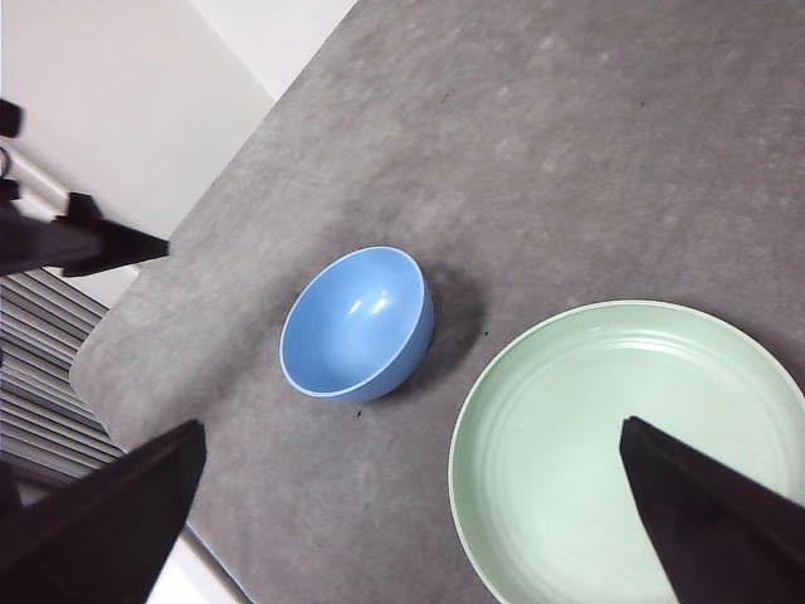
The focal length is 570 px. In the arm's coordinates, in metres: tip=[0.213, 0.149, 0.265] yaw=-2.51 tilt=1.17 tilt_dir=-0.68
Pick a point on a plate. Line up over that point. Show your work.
Plate: at (566, 453)
Going straight down, the gripper lands: below the image
Offset right in the image ≈ -0.030 m
Offset up in the image ≈ 0.103 m
Image right, in the arm's axes = (cos(yaw), sin(yaw)) = (cos(-2.51), sin(-2.51)) = (-0.807, -0.590)
Image up, in the arm's axes = (-sin(yaw), cos(yaw)) = (0.590, -0.807)
Move = offset right · image right + offset up · image up = -0.030 · (-0.807, -0.590) + 0.103 · (0.590, -0.807) = (0.085, -0.065) m
Goal = tip + move = (0.213, 0.149) + (0.085, -0.065) = (0.298, 0.084) m
Length of the move = √(0.085² + (-0.065)²) = 0.107 m
Lined up to begin with (within 0.02 m)? 0.107 ≥ 0.02, so no
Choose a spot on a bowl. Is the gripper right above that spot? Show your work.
Bowl: at (355, 322)
Going straight down, the gripper lands: below the image
Offset right in the image ≈ -0.189 m
Offset up in the image ≈ 0.261 m
Image right, in the arm's axes = (cos(yaw), sin(yaw)) = (cos(-2.51), sin(-2.51)) = (-0.807, -0.590)
Image up, in the arm's axes = (-sin(yaw), cos(yaw)) = (0.590, -0.807)
Move = offset right · image right + offset up · image up = -0.189 · (-0.807, -0.590) + 0.261 · (0.590, -0.807) = (0.307, -0.099) m
Goal = tip + move = (0.213, 0.149) + (0.307, -0.099) = (0.520, 0.050) m
Length of the move = √(0.307² + (-0.099)²) = 0.323 m
Lined up (within 0.02 m)? 0.323 ≥ 0.02, so no
